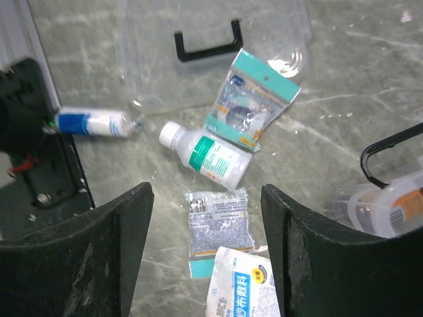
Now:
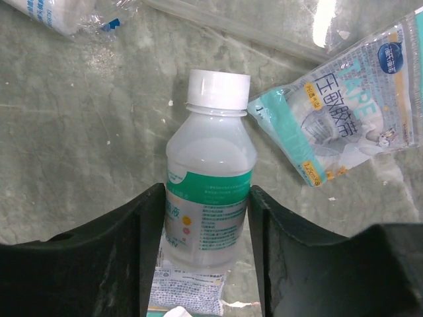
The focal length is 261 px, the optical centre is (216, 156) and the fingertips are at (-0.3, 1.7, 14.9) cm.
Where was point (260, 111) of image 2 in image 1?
[208, 127]
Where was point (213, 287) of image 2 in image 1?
[240, 219]
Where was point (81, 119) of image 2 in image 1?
[138, 171]
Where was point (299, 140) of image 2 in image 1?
[229, 129]
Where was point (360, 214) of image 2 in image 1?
[296, 154]
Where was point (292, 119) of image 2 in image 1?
[221, 122]
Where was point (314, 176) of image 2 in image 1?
[248, 142]
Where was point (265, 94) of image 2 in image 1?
[206, 119]
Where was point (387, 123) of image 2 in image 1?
[258, 102]
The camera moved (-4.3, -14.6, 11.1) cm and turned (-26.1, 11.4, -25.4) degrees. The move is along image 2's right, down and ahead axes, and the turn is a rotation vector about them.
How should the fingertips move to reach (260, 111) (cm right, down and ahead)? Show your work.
Same point in image 1: (208, 127)
Lens distortion: small
With the camera's turn undone = (208, 127) rotated by (26.1, -11.4, 25.4) degrees = (196, -22)
Disparity in y = -22 − 111 = -133 px
Pixels from centre = -22 − 156 = -178 px
Depth = (focal length × move down − pixels from centre × move ahead) ÷ disparity = (261 × (-14.6) − (-178) × 11.1) ÷ (-133) = (-3810.6 − (-1975.8)) ÷ (-133) = -1834.8 ÷ (-133) = 13.8 cm
Right of the camera = (x − centre x) × depth ÷ focal length = (260 − 216) × 13.8 ÷ 261 = 2.3 cm
Down from the camera = (y − centre y) × depth ÷ focal length = (111 − 156) × 13.8 ÷ 261 = -2.4 cm
Offset = (right, down, depth) − fingertips = (2.3, -2.4, 13.8) − (-0.3, 1.7, 14.9) = (2.6, -4.1, -1.1) cm
Would the fingertips close on that exact spot? no
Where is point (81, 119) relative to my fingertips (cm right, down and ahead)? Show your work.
Same point in image 1: (138, 171)
Lens distortion: small
With the camera's turn undone = (138, 171) rotated by (26.1, -11.4, 25.4) degrees = (95, -13)
Disparity in y = -13 − 119 = -132 px
Pixels from centre = -13 − 156 = -169 px
Depth = (focal length × move down − pixels from centre × move ahead) ÷ disparity = (261 × (-14.6) − (-169) × 11.1) ÷ (-132) = (-3810.6 − (-1875.9)) ÷ (-132) = -1934.7 ÷ (-132) = 14.7 cm
Right of the camera = (x − centre x) × depth ÷ focal length = (81 − 216) × 14.7 ÷ 261 = -7.6 cm
Down from the camera = (y − centre y) × depth ÷ focal length = (119 − 156) × 14.7 ÷ 261 = -2.1 cm
Offset = (right, down, depth) − fingertips = (-7.6, -2.1, 14.7) − (-0.3, 1.7, 14.9) = (-7.3, -3.8, -0.2) cm
Would the fingertips close on that exact spot? no
